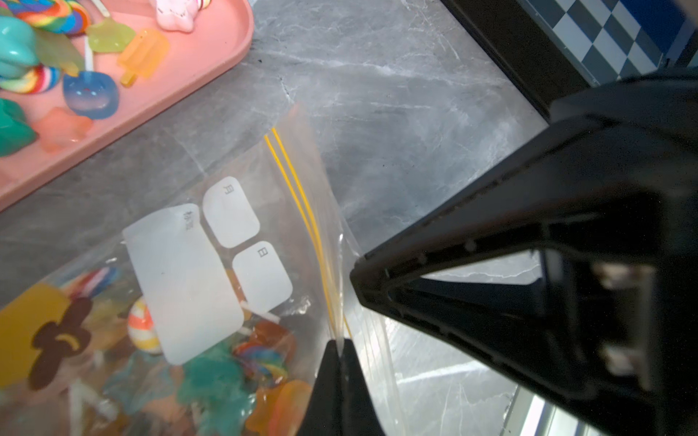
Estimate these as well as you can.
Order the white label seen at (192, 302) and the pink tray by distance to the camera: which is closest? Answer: white label
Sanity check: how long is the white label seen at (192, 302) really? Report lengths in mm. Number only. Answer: 65
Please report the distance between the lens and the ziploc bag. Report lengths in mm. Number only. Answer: 100
